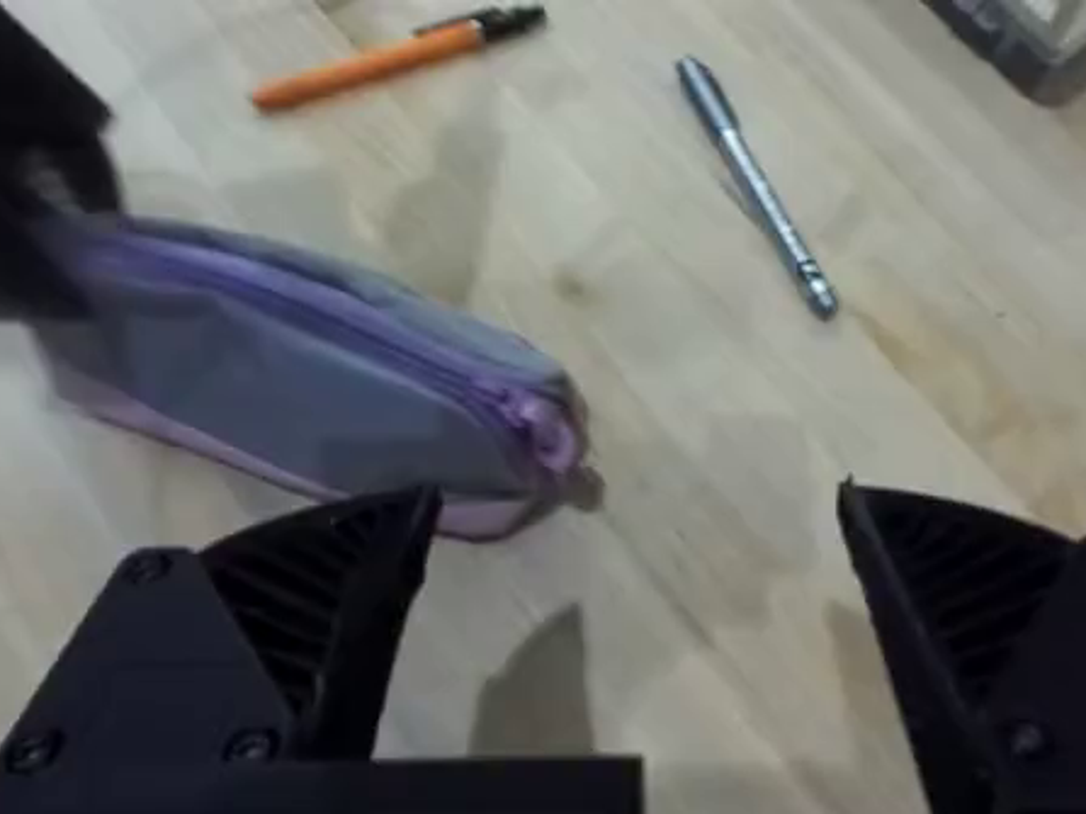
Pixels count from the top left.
true length of the bag (mm) = 185
Distance (the bag at pixel (x=251, y=351), the orange pen at pixel (x=453, y=37)) (mm) = 203
farther from lens, the bag or the orange pen at pixel (x=453, y=37) = orange pen
